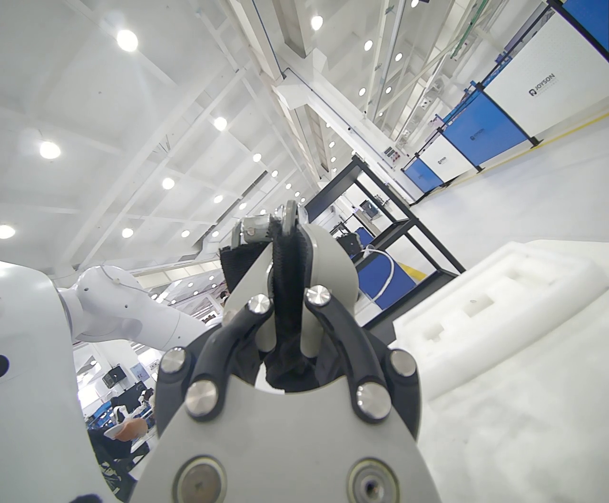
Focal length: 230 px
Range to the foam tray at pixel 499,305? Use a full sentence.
The distance between the camera and the foam tray at pixel 499,305 comes out to 33 centimetres.

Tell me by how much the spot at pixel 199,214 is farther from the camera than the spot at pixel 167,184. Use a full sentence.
The distance from the camera to the spot at pixel 199,214 exceeds that to the spot at pixel 167,184 by 154 centimetres.

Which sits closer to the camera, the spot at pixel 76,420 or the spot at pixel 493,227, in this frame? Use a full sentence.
Of the spot at pixel 76,420 and the spot at pixel 493,227, the one in front from the camera's view is the spot at pixel 76,420.

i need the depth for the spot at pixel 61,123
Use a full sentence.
The distance between the lens and the spot at pixel 61,123 is 269 centimetres.

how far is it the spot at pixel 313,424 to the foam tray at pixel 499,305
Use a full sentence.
The spot at pixel 313,424 and the foam tray at pixel 499,305 are 43 centimetres apart.

